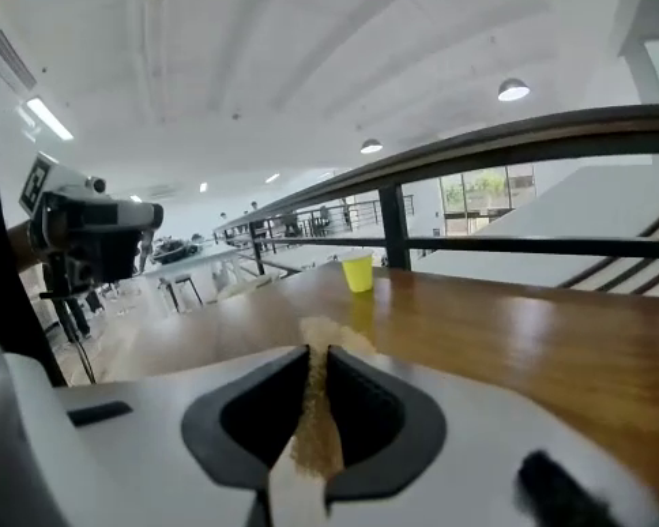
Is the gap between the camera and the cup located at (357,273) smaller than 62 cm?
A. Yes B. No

A

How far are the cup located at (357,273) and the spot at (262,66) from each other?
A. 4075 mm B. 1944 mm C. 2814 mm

A

